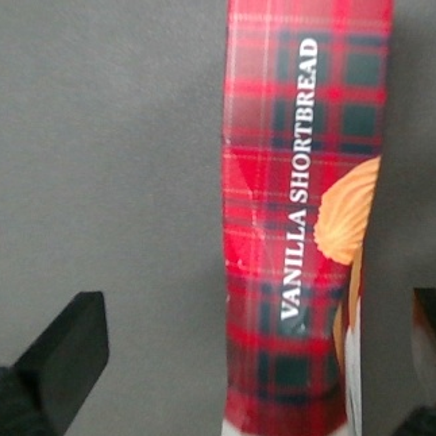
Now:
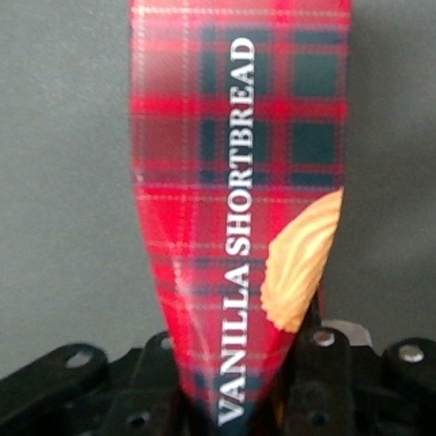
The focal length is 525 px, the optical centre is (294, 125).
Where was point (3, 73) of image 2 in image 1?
[77, 70]
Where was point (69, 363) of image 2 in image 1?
on the gripper
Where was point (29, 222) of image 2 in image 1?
[95, 200]
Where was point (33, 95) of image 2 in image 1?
[102, 89]
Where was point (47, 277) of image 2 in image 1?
[111, 249]
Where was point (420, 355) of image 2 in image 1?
on the gripper
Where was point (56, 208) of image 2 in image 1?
[119, 189]
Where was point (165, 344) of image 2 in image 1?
on the gripper
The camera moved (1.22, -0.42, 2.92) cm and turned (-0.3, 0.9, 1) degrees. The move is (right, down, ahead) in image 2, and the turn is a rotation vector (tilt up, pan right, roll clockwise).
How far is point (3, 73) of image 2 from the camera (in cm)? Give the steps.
In image 1: (77, 70)
Lens distortion: small
Corrected for the turn = (77, 70) rotated by (0.3, -0.9, -1) degrees = (66, 71)
Shift in x = 66 - 3 = 63 px
Pixels from centre = 66 - 294 = -228 px
Depth = (focal length · move right - pixels from centre · move ahead) / shift = (525 · 1.22 - (-228) · 2.92) / 63 = (640.5 - (-665.76)) / 63 = 1306.26 / 63 = 20.7 cm
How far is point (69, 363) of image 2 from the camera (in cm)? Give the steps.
In image 1: it moves with the camera, so can't triangulate
Depth by eye ≈ 10.6 cm
